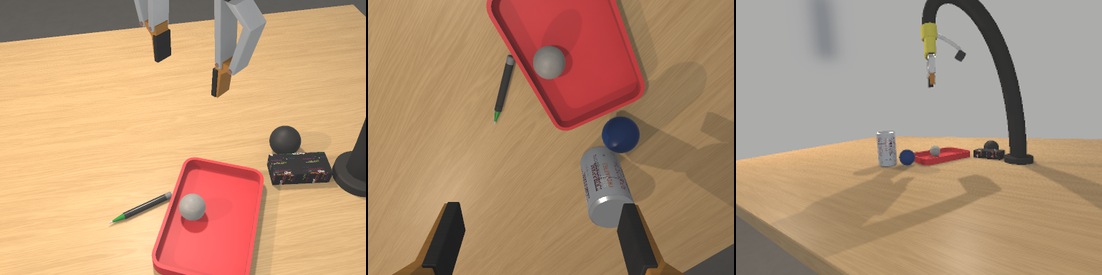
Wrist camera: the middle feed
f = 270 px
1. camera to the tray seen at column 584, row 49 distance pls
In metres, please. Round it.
It's about 0.37 m away.
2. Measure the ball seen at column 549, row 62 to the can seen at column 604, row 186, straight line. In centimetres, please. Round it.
Estimated: 18 cm.
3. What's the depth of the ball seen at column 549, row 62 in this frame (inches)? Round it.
13 in or so.
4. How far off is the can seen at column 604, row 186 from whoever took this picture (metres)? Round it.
The can seen at column 604, row 186 sits about 0.38 m away.
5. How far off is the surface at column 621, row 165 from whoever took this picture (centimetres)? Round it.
It's about 48 cm away.
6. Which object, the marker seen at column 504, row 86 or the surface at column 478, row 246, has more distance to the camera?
Probably the surface at column 478, row 246.
